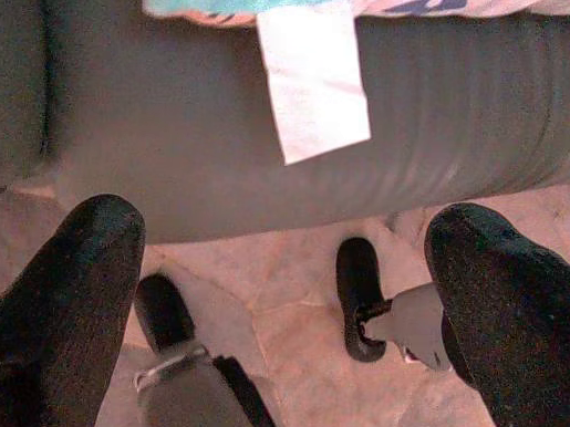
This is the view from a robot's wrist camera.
If you measured the white tag with a tape, what would you get along its longest side (centimeters)? Answer: Around 6.7 cm.
Does the white tag measure less than 2.7 cm from side to side? True or false? Answer: False.
